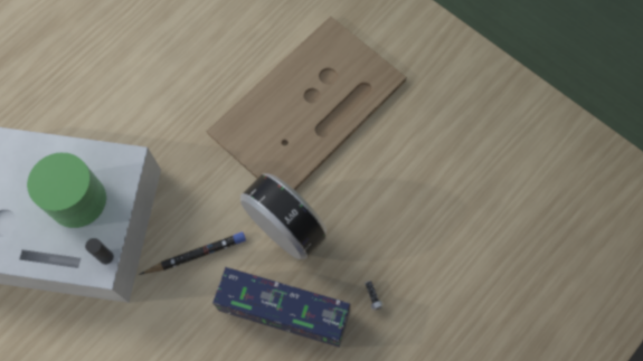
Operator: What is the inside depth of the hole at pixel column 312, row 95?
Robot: 0.6 centimetres.
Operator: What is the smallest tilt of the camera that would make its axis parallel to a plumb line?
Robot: 20 degrees.
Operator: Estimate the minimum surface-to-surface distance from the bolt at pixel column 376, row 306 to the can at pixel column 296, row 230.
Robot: 5.7 centimetres.
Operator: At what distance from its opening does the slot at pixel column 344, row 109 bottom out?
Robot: 0.7 centimetres.
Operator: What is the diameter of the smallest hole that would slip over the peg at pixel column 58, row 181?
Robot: 5.3 centimetres.
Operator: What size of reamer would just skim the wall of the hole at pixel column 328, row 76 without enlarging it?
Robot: 2.0 centimetres.
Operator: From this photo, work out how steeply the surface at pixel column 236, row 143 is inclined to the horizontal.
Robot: 0 degrees.
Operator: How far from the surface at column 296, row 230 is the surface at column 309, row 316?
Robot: 7.9 centimetres.
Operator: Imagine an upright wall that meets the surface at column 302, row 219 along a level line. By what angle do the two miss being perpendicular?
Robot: 35 degrees.
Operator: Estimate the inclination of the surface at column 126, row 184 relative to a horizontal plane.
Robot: 0 degrees.
